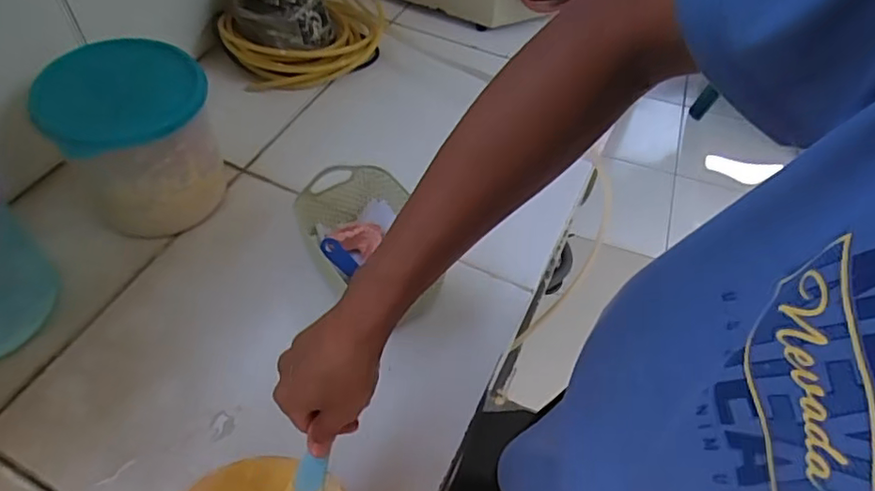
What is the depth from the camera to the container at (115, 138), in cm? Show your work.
Edges: (129, 38), (129, 237)
Actual size parallel to the image plane ≈ 22.0 cm
Size in pixels = 237 − 38 = 199 px
Focal length ≈ 560 px
Depth = focal length × actual size / size in pixels = 560 × 22.0 / 199 = 61.9 cm
